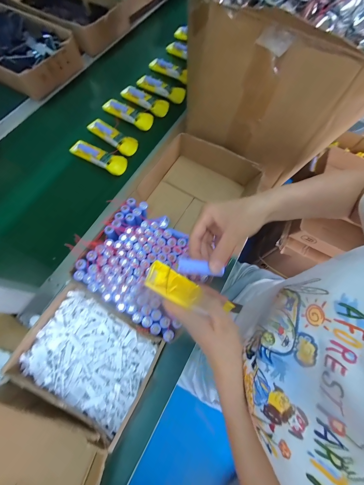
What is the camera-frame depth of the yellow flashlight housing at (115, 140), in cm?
58.0
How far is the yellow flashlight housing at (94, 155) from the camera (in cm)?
55.2
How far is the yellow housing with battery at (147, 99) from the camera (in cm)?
63.1
